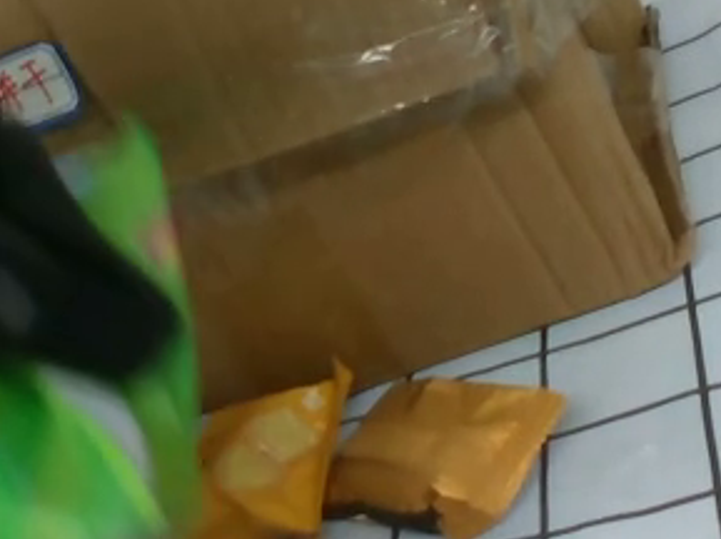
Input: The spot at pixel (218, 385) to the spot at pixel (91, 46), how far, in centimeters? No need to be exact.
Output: 14 centimeters
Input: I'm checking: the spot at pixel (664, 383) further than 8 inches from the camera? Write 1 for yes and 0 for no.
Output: 1
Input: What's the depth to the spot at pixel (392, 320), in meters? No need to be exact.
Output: 0.48 meters
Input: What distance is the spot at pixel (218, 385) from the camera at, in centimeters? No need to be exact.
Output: 50 centimeters
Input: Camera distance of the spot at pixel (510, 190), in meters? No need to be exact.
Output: 0.44 meters
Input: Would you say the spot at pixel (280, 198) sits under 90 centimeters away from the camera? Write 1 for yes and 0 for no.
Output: 1
